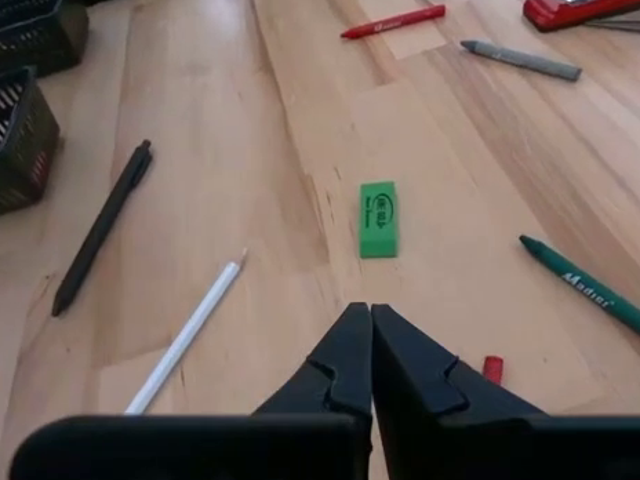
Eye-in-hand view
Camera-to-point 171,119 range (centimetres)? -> 36.4 cm.
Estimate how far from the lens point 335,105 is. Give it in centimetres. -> 32.7 cm.
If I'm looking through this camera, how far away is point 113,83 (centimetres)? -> 42.0 cm.
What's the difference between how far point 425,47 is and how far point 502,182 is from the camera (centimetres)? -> 9.3 cm.
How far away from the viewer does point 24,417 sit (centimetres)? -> 23.1 cm.
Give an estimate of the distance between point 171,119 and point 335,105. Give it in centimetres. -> 13.7 cm.
